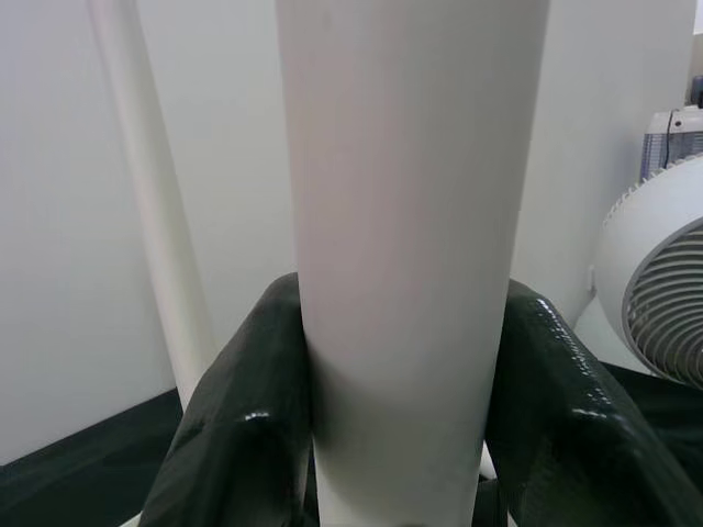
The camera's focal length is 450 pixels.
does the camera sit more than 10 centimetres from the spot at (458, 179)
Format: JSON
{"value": false}
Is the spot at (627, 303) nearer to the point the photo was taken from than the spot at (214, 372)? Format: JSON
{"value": false}
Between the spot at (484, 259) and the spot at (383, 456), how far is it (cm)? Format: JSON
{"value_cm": 3.5}
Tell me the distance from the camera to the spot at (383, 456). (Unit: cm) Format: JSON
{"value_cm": 7.1}
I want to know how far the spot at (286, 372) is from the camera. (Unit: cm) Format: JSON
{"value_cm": 6.3}
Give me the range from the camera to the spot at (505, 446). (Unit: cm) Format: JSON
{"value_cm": 7.0}
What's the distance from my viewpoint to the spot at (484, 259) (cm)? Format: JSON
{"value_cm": 6.1}
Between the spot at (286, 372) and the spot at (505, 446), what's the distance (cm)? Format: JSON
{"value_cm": 3.6}
